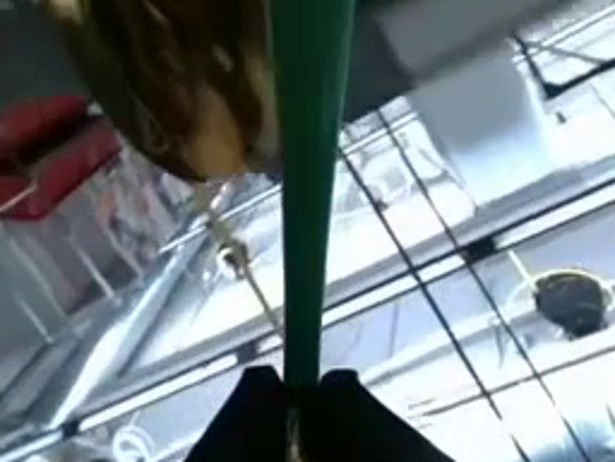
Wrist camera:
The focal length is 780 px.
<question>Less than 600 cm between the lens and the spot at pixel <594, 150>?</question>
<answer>yep</answer>
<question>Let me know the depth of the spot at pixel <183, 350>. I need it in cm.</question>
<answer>~404.9 cm</answer>
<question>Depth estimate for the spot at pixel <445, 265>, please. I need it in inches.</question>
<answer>~142.4 in</answer>
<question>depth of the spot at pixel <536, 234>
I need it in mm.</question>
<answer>~3550 mm</answer>
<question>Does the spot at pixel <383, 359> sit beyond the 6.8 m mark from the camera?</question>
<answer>nope</answer>
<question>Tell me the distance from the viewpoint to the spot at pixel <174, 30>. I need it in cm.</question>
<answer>~13.7 cm</answer>
